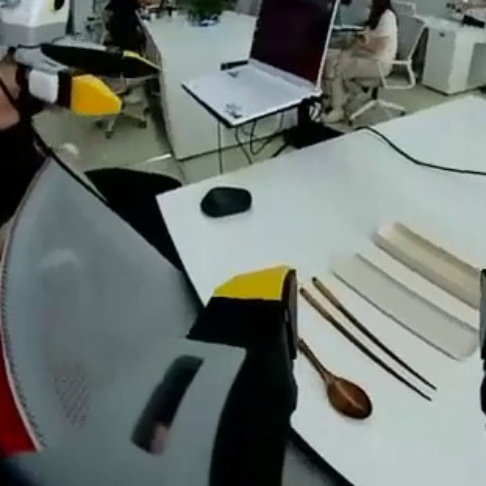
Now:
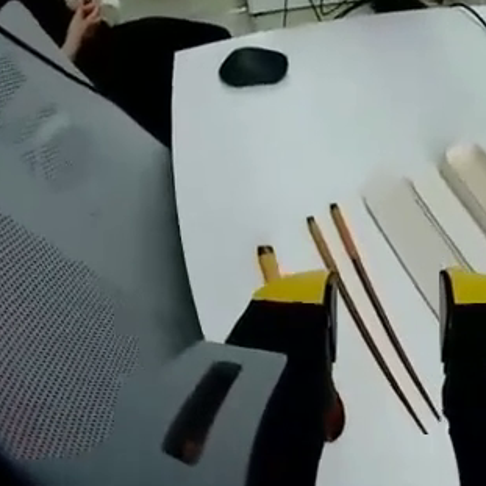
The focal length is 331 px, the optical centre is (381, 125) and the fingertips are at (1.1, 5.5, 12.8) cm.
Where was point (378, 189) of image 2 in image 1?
[340, 263]
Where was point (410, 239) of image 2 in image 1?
[373, 289]
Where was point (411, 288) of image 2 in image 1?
[388, 319]
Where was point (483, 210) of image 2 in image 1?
[418, 262]
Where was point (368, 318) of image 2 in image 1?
[364, 341]
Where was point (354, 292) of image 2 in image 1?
[348, 327]
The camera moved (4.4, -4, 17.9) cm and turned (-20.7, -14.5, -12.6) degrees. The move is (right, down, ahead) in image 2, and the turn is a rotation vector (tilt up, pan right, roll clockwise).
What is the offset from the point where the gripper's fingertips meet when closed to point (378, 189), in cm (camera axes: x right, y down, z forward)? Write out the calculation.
In image 1: (340, 263)
Lens distortion: too large to triangulate
Depth ≈ 35.1 cm
Right of the camera = (x − centre x) × depth / focal length = (378 − 381) × 35.1 / 331 = -0.3 cm
Down from the camera = (y − centre y) × depth / focal length = (189 − 125) × 35.1 / 331 = 6.8 cm
From the fingertips = (right, down, depth) − fingertips = (-0.3, 6.8, 35.1) − (1.1, 5.5, 12.8) = (-1.4, 1.3, 22.3) cm
Would the fingertips close on that exact spot? no
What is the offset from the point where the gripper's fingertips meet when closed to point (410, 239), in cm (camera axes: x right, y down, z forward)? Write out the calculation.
In image 1: (373, 289)
Lens distortion: too large to triangulate
Depth ≈ 31.4 cm
Right of the camera ≈ 2.8 cm
Down from the camera ≈ 11.4 cm
From the fingertips = (right, down, depth) − fingertips = (2.8, 11.4, 31.4) − (1.1, 5.5, 12.8) = (1.7, 5.9, 18.6) cm
Would the fingertips close on that exact spot? no
